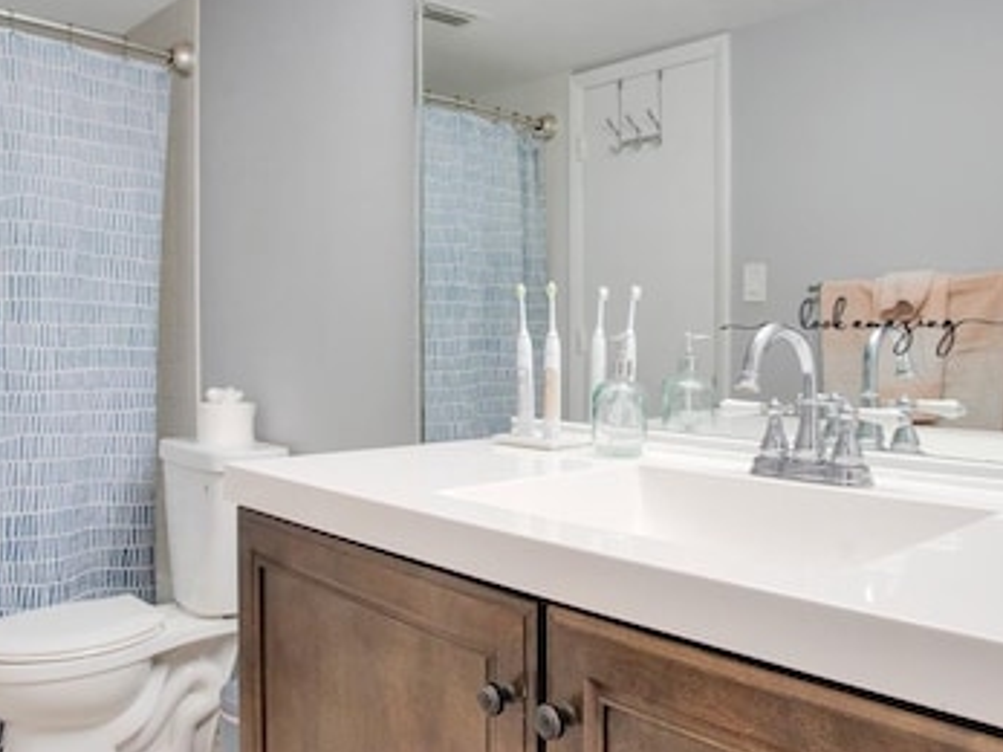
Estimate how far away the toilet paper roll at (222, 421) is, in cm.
232.6
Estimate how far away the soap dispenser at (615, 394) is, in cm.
143.1
